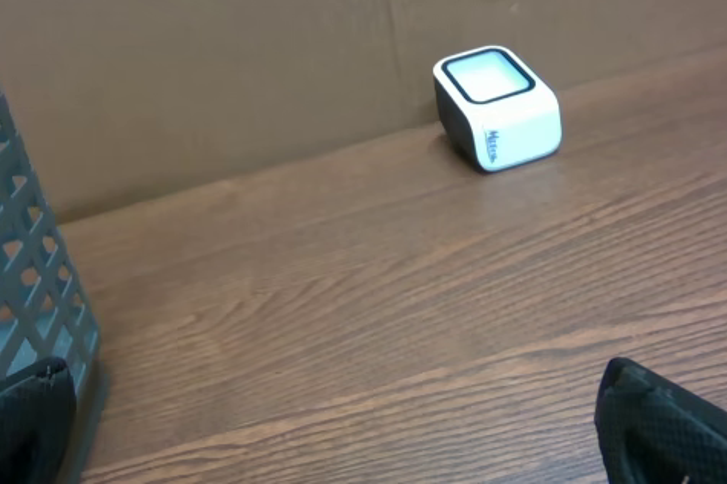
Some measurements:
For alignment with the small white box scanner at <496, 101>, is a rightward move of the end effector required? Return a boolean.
True

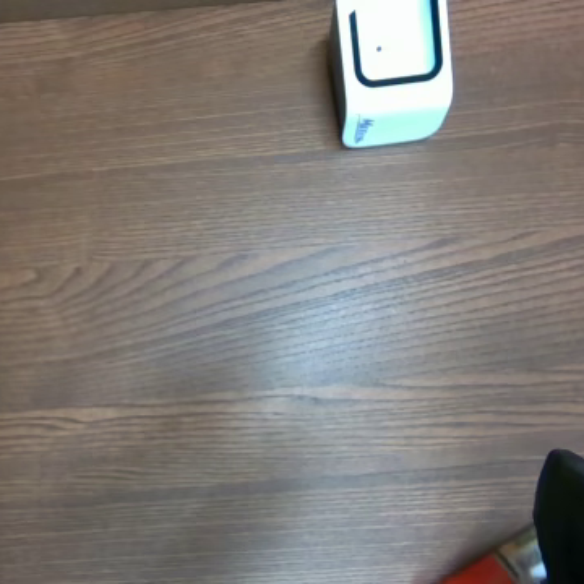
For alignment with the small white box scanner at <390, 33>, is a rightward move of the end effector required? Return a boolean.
True

